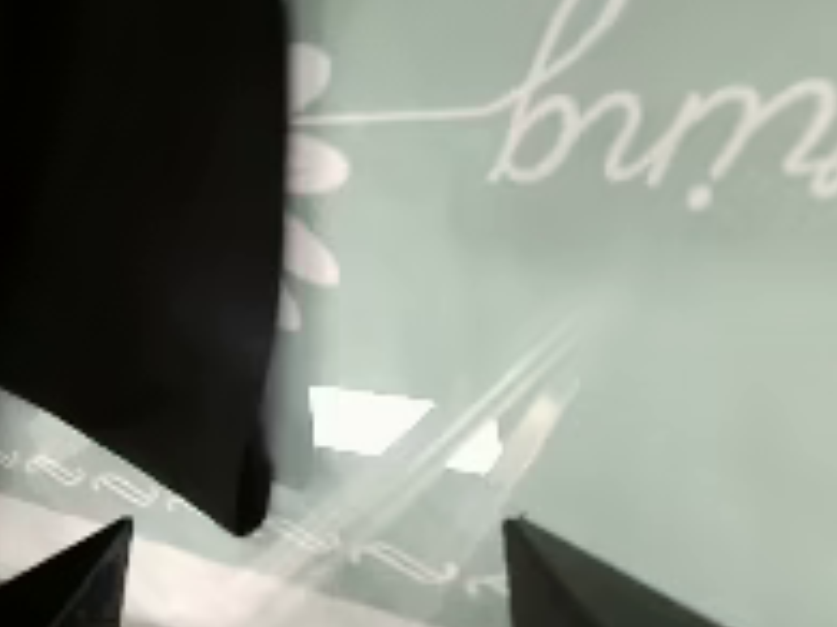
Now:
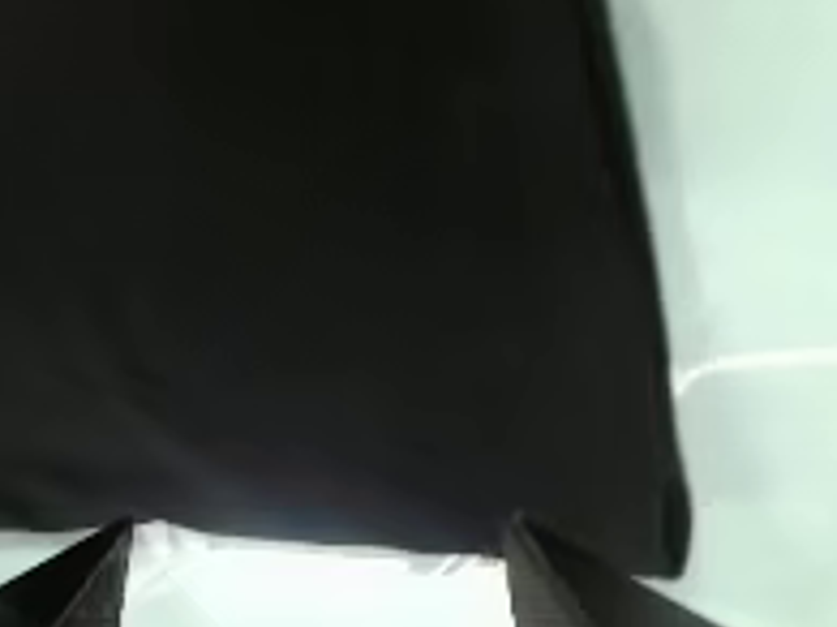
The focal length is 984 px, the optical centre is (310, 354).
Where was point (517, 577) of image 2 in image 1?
on the gripper
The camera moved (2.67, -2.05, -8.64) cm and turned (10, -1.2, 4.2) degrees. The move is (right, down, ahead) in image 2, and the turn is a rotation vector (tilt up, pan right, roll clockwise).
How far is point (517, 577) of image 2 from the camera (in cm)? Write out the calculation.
In image 1: it moves with the camera, so can't triangulate
Depth by eye ≈ 18.6 cm
